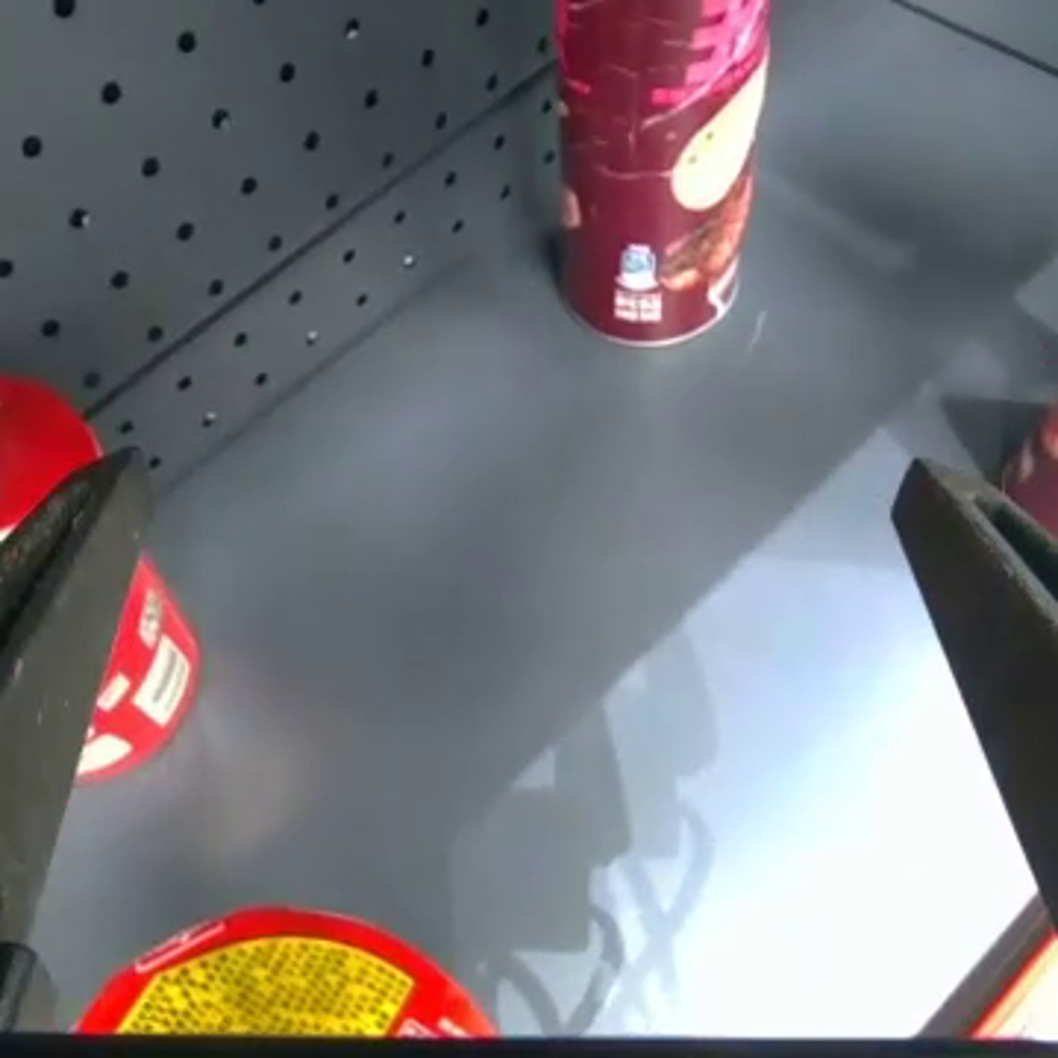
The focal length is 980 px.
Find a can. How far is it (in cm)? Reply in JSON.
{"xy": [659, 57], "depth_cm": 25.3}
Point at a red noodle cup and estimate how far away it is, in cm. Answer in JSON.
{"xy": [280, 971], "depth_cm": 17.8}
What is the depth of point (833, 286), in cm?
36.1
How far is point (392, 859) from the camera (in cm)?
28.7
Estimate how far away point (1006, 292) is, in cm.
35.1
